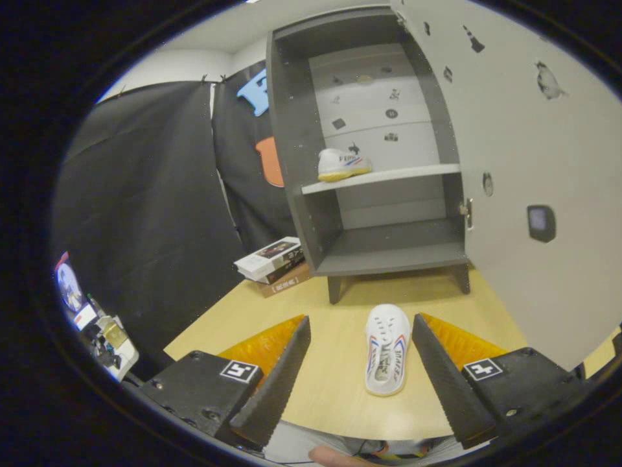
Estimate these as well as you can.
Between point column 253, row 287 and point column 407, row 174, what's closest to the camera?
Point column 407, row 174.
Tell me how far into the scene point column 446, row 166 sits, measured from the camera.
12.0 cm.
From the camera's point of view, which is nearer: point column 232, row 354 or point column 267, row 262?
Point column 232, row 354.
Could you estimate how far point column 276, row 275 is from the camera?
23.6 cm.
